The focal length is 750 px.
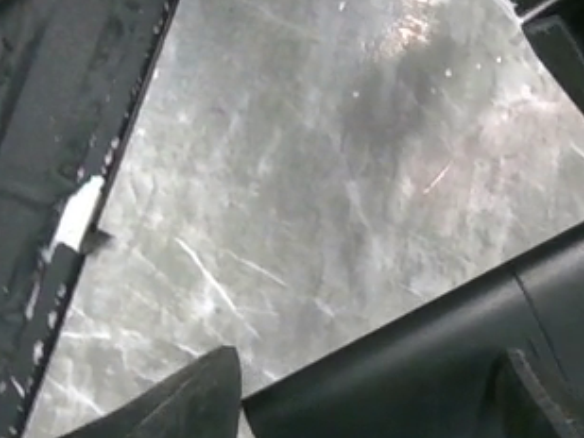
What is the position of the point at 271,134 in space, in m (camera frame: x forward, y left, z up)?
(0.321, 0.008, 0.035)

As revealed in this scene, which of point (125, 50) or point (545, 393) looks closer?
point (545, 393)

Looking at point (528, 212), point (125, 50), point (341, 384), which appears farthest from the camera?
point (528, 212)

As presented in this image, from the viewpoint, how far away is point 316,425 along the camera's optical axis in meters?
0.141

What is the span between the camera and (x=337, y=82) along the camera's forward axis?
327 millimetres

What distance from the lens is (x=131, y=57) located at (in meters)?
0.314

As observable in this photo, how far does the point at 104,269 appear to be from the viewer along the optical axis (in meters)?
0.307

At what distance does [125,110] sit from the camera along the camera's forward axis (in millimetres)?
312

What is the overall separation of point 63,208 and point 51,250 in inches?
0.66

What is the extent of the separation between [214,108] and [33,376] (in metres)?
0.128

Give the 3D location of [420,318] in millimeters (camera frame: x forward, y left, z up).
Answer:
(145, -25, -20)

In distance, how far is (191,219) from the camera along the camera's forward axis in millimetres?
314

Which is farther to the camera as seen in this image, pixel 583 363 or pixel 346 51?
pixel 346 51

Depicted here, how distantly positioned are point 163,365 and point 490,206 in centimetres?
15.9

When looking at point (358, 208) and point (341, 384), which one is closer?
point (341, 384)

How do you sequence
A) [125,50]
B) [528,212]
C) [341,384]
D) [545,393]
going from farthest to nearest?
[528,212] > [125,50] > [341,384] > [545,393]

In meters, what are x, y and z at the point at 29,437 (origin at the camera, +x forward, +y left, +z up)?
(0.299, 0.102, -0.085)

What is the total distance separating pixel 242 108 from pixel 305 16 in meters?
0.049

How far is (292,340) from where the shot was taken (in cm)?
31.7

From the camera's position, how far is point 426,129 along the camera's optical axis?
332 mm

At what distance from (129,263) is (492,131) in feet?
0.556

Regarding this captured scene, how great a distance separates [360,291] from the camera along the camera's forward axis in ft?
1.059

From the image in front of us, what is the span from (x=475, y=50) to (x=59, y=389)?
23.0cm
